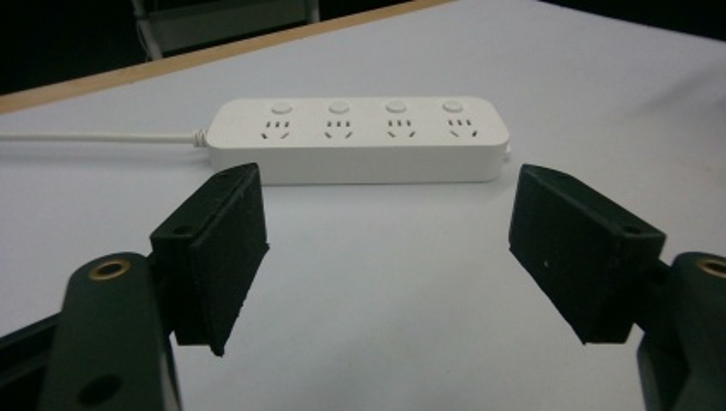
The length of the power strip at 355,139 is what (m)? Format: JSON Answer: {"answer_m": 0.201}
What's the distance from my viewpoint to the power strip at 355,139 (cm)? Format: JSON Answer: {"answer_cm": 24.7}
